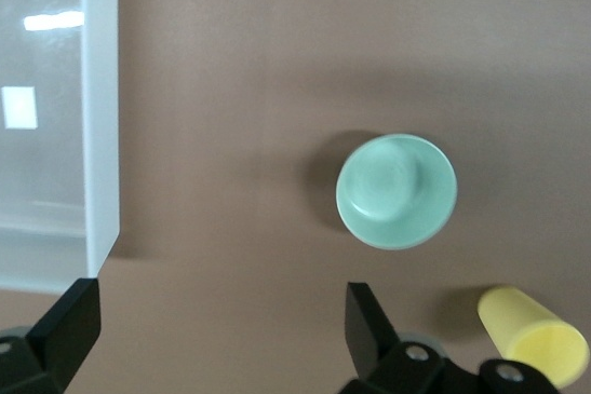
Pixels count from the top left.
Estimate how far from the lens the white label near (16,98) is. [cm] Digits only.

45.8

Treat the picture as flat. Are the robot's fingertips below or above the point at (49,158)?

below

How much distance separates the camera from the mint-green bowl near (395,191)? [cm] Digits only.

46.6

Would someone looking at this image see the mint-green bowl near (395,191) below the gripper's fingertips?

no

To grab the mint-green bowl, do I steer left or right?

right

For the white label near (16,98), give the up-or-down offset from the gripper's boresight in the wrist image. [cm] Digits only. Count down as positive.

-8.9

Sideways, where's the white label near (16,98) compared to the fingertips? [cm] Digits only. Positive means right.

-24.7

